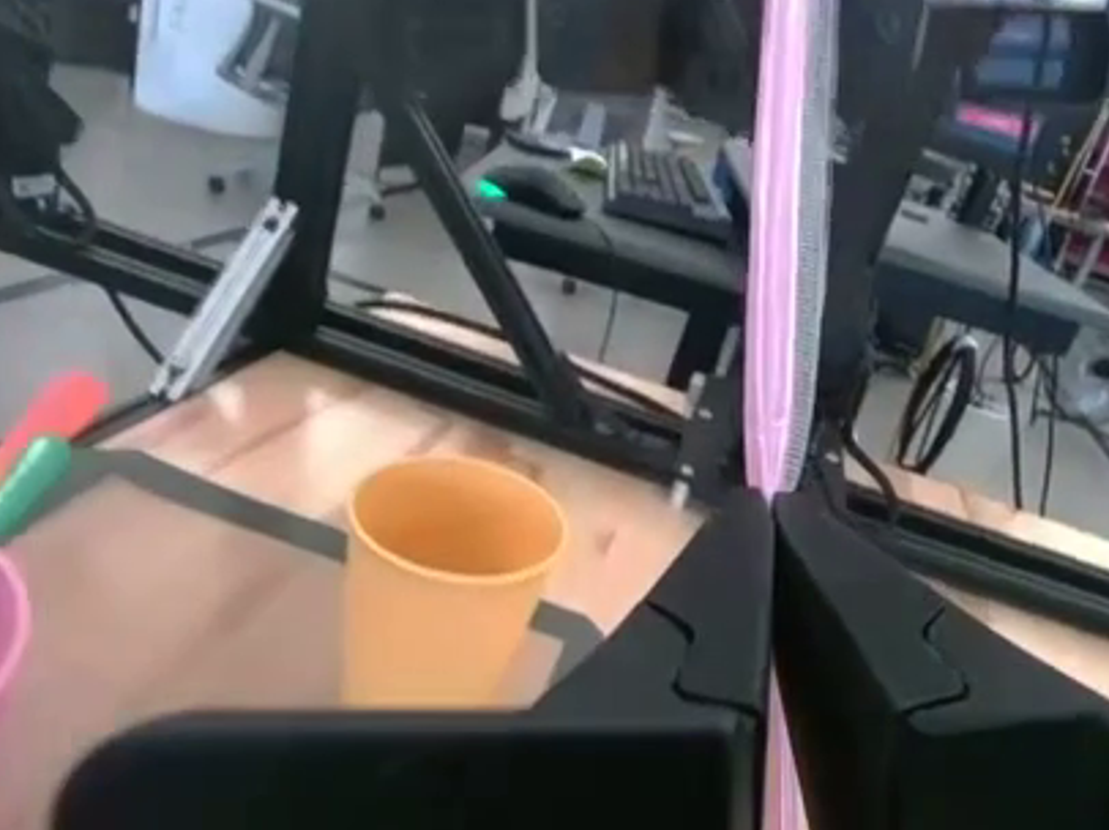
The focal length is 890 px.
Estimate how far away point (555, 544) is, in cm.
34.2
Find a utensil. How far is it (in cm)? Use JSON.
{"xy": [42, 465], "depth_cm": 30.4}
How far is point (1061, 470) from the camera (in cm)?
354.5
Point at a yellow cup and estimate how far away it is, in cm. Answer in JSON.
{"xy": [454, 522], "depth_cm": 36.1}
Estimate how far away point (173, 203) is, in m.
3.11
